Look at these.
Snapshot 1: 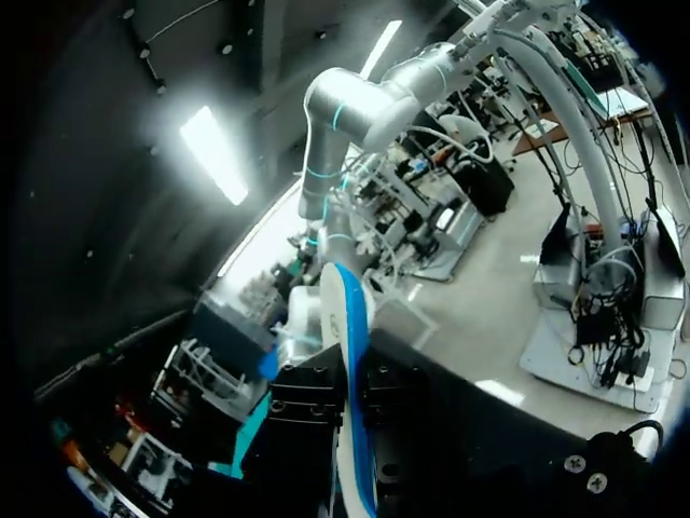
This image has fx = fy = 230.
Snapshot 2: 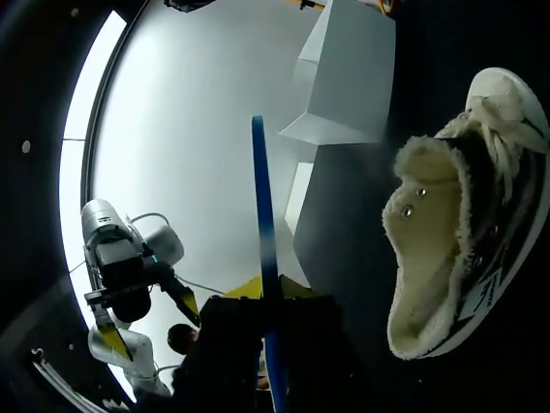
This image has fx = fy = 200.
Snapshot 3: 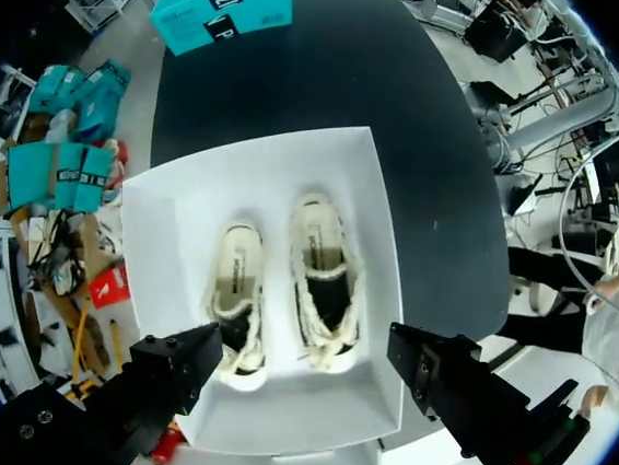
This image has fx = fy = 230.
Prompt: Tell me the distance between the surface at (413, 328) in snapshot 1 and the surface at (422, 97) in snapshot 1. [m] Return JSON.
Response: {"value_m": 1.66}

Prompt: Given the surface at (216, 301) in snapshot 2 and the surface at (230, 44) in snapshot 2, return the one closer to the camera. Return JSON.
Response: {"value": "surface at (216, 301) in snapshot 2"}

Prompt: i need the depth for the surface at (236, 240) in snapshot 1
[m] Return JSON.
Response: {"value_m": 4.97}

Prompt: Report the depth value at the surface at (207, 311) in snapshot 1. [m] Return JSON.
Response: {"value_m": 1.75}

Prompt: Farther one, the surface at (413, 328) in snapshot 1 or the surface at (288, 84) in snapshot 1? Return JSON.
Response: {"value": "surface at (288, 84) in snapshot 1"}

